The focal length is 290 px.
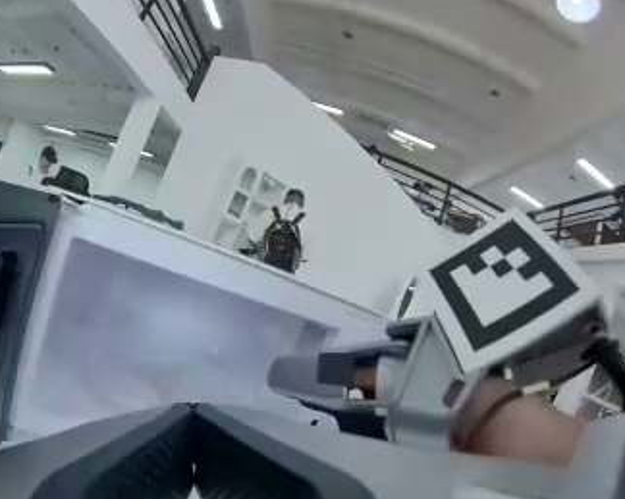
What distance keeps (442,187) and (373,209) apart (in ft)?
9.348

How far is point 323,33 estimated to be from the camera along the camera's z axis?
16.929 feet

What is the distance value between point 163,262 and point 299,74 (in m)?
7.104

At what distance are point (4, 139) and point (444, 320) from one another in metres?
7.124

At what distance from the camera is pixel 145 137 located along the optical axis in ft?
9.448

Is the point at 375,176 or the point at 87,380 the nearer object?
the point at 87,380

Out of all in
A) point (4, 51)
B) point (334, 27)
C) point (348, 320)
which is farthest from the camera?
point (334, 27)

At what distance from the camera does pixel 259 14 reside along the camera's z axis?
4612 millimetres

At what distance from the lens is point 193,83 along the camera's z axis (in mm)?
3738

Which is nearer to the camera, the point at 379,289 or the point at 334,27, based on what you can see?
the point at 379,289

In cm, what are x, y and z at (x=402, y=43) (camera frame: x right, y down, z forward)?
(182.6, -360.6, 497.5)

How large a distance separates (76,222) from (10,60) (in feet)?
15.226

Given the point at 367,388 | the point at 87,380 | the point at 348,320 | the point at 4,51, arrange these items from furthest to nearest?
the point at 4,51 > the point at 348,320 > the point at 87,380 > the point at 367,388

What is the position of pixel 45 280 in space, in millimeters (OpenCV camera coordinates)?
(-198, 22, 158)

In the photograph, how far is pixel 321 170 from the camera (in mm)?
3608

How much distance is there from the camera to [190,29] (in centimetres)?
329.1

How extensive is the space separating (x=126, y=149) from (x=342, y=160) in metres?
2.560

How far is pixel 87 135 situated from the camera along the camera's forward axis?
13.810 ft

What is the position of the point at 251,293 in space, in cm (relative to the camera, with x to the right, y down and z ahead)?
(-5.3, 4.0, 25.8)

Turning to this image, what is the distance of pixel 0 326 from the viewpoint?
0.112 metres

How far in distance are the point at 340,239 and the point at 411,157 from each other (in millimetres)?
4304

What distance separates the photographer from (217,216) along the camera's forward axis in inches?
121.67

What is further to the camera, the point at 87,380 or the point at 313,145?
the point at 313,145
